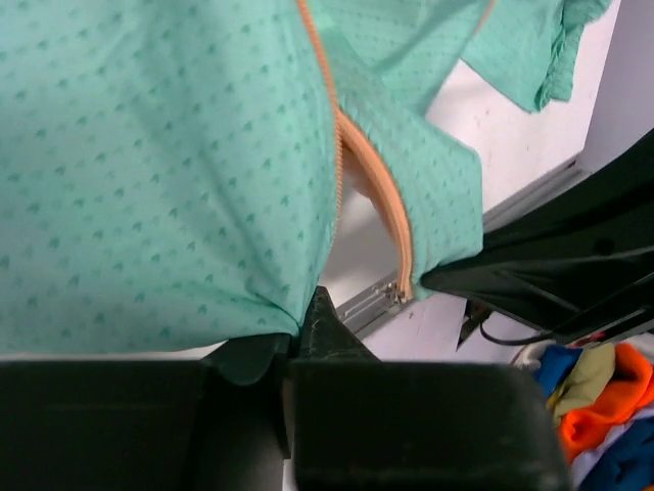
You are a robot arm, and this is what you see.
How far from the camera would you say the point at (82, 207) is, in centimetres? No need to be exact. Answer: About 12 centimetres.
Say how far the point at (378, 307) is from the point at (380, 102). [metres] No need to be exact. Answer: About 0.20 metres.
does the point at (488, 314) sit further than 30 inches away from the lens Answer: No.
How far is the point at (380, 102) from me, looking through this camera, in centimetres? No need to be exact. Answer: About 16 centimetres.
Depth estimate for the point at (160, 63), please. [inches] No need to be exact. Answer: About 5 inches.
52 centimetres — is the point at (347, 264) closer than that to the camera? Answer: Yes.
